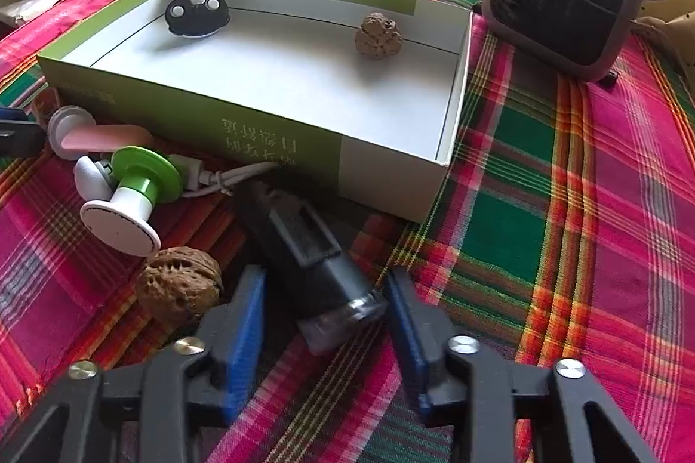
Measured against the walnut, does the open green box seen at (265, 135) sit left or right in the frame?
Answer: Left
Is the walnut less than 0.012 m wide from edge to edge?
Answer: No
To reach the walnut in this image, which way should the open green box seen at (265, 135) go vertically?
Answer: Up
